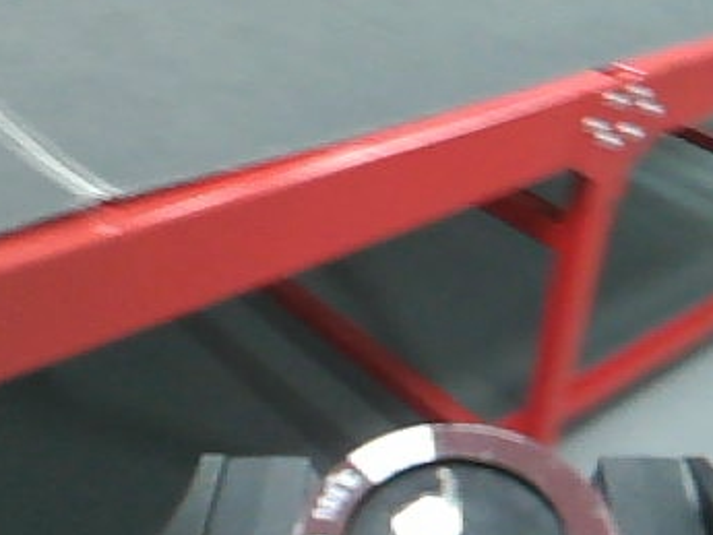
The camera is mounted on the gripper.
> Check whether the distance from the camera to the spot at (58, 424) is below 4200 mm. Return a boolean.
true
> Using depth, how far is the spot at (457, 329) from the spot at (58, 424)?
about 857 mm
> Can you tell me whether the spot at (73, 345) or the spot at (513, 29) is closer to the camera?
the spot at (73, 345)
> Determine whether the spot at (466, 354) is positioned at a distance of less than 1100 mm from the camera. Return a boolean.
false
